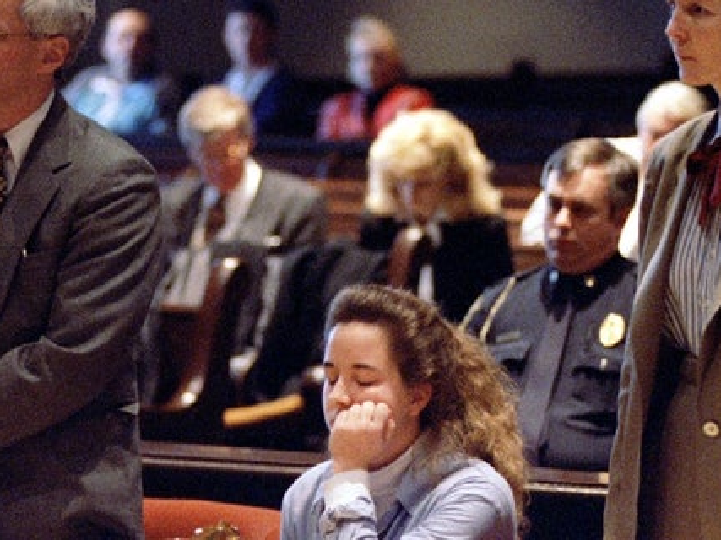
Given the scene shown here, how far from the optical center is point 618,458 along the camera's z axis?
16.0ft

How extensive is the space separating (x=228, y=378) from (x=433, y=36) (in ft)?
30.5

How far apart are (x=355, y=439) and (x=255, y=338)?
5.74 m

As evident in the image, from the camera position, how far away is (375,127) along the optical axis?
1514 centimetres

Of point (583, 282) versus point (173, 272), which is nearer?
point (583, 282)

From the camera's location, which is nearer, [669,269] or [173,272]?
[669,269]

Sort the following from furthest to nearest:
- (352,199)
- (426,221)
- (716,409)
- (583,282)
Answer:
1. (352,199)
2. (426,221)
3. (583,282)
4. (716,409)

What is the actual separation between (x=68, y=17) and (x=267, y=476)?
69.5 inches

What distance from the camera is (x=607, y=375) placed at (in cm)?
755

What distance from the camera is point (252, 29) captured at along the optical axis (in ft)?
52.3

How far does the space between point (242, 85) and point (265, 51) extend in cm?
19

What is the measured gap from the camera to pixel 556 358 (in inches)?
303

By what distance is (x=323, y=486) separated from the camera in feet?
16.5

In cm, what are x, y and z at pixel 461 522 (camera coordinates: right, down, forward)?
(14, 34, 489)

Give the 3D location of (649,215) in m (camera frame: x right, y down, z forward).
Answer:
(0.41, -0.08, 5.13)

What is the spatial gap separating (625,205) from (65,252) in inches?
118

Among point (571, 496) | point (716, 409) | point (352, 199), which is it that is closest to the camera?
point (716, 409)

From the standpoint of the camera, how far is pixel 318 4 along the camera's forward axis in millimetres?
19284

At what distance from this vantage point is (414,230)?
9.76 m

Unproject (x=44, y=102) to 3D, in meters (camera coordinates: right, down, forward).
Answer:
(-0.46, -0.25, 5.34)

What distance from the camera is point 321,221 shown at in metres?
11.7

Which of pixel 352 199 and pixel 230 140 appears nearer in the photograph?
pixel 230 140

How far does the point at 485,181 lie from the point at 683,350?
600 centimetres
